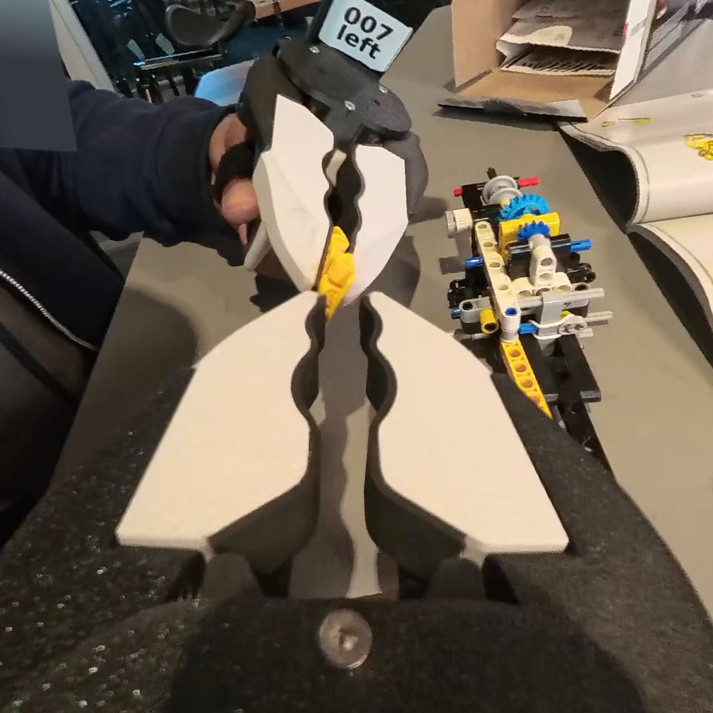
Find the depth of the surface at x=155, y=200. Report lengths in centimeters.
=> Approximately 30.8 centimetres.
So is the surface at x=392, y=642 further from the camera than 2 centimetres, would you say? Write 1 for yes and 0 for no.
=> 1
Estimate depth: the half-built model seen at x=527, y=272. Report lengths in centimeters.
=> It's about 19.5 centimetres away.
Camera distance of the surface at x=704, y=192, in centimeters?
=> Maybe 23.5 centimetres.
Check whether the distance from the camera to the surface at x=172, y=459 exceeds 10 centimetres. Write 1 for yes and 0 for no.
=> 0
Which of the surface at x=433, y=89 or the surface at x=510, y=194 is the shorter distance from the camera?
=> Closer: the surface at x=510, y=194
